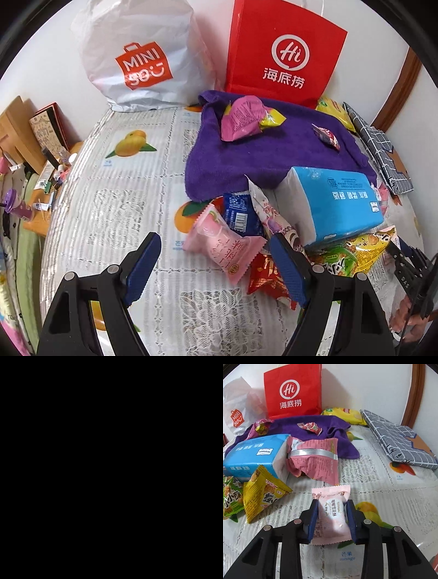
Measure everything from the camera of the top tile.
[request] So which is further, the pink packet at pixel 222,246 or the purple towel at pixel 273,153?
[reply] the purple towel
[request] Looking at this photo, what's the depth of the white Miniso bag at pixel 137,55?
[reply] 0.193 meters
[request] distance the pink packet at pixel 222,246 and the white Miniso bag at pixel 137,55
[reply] 0.316 meters
